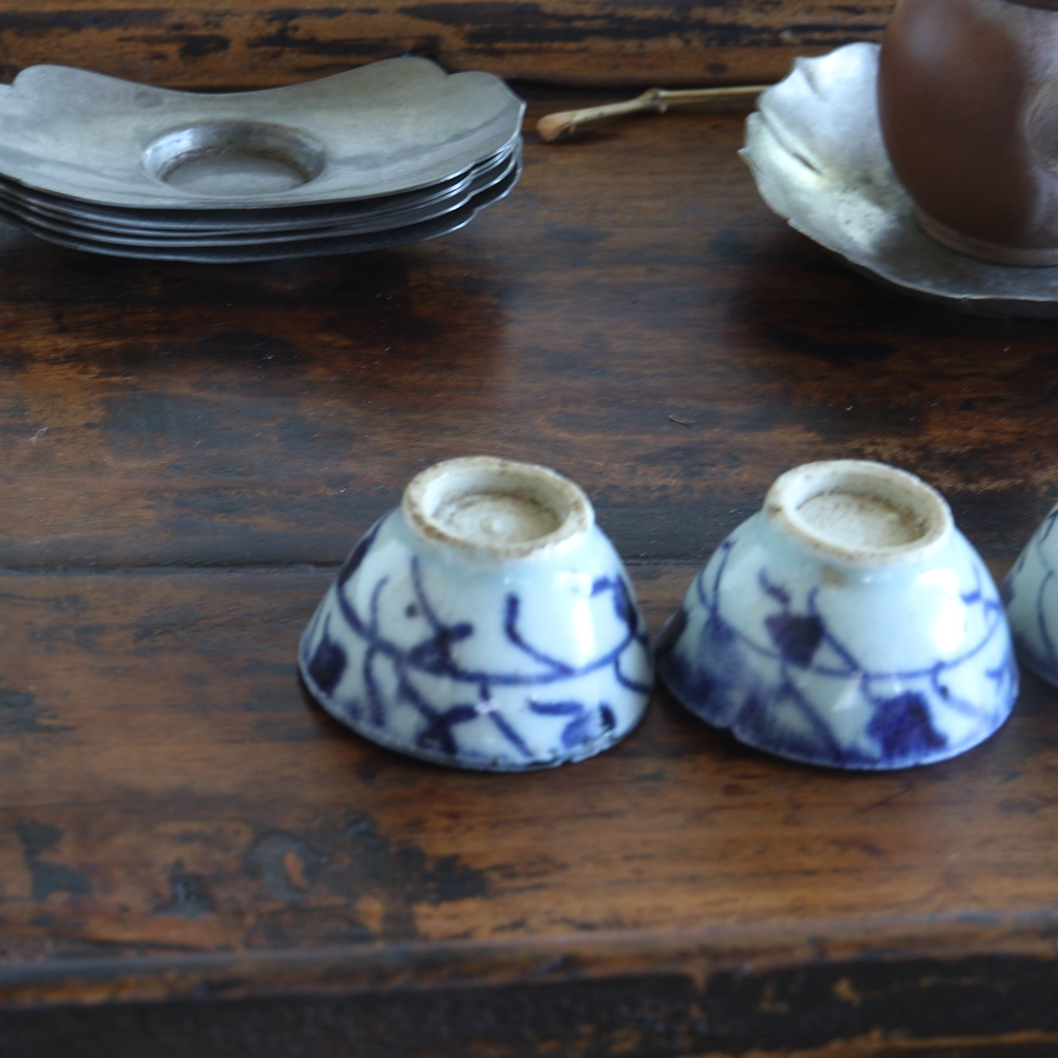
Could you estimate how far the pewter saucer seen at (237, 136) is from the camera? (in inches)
22.9
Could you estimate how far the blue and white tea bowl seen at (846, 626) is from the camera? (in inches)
15.9
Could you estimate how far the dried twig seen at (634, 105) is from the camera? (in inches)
23.7
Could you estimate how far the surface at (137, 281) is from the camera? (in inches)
21.1
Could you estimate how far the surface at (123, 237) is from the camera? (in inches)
20.8
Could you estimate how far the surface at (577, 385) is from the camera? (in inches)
20.0
